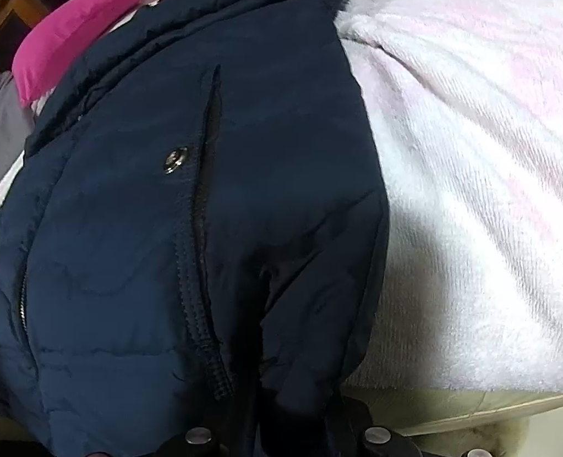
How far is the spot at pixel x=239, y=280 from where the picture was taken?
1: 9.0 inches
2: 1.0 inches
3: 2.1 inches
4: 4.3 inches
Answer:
4
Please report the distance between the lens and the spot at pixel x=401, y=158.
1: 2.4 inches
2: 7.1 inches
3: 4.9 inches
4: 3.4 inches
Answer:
3
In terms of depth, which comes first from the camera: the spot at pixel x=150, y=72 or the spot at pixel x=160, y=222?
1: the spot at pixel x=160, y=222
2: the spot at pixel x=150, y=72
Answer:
1
